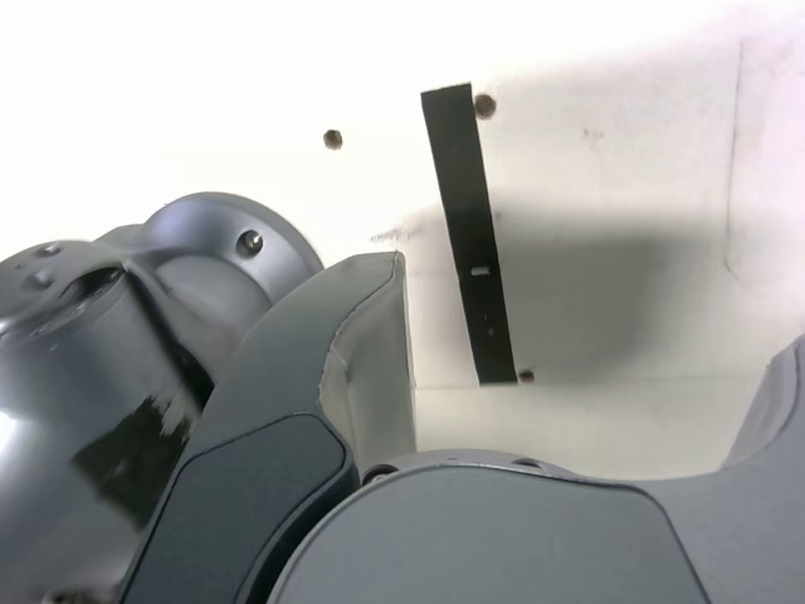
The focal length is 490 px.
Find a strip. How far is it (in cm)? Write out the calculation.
Location: (469, 235)
Edges: (450, 241), (495, 232)
Span in pixels = sqrt((495 - 450)**2 + (241 - 232)**2) = 46 px
True span ~ 2.0 cm
Depth = focal length * true span / span in pixels = 490 * 2.0 / 46 = 21.3 cm
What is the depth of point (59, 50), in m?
0.213
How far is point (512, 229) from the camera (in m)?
0.214
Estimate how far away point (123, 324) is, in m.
0.165
